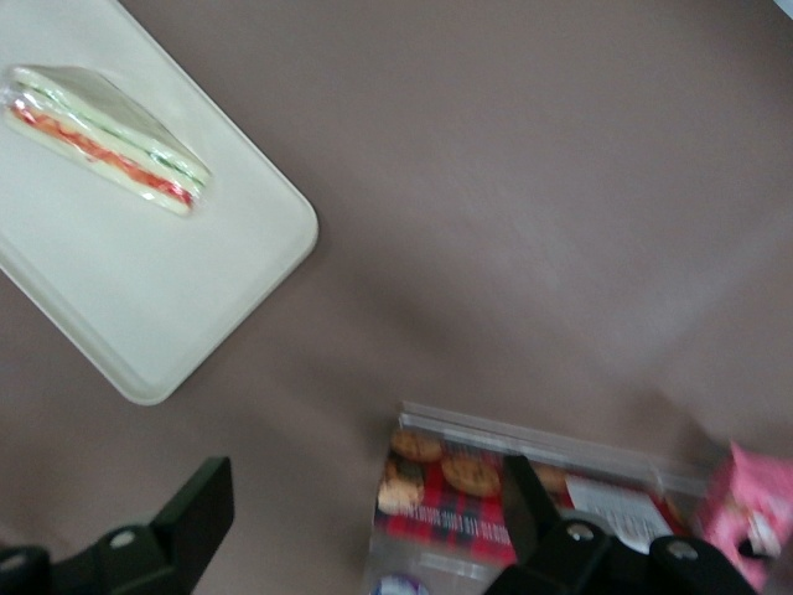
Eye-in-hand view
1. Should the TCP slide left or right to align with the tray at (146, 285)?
Left.
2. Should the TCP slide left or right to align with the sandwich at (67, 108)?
Left.
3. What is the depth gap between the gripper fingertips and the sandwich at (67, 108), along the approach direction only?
22.6 cm.
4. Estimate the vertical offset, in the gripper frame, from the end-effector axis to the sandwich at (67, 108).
Up: 17.0 cm.
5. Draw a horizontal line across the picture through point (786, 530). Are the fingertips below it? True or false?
False.
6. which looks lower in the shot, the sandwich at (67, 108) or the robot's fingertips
The robot's fingertips.
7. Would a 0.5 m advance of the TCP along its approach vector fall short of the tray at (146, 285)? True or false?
False.
